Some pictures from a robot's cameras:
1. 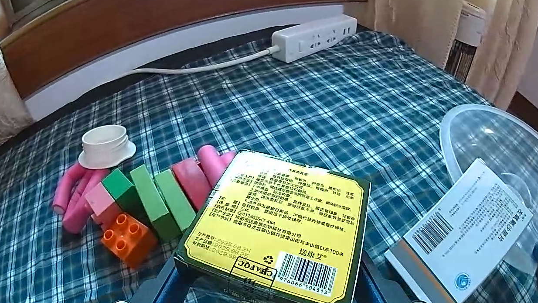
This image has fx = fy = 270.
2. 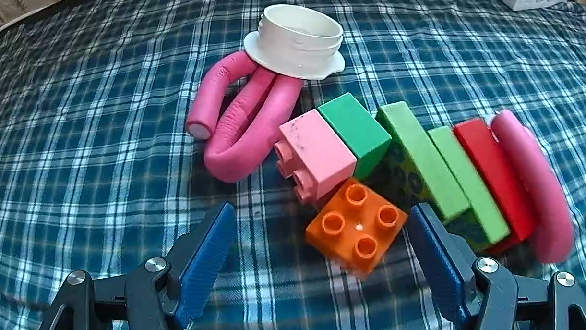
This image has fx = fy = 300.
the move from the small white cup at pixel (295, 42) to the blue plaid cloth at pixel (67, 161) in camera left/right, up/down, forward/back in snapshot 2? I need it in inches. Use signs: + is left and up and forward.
5.9, -2.7, -0.7
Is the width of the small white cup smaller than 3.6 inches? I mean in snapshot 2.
yes
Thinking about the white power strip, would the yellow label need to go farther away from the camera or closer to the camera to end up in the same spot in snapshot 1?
farther
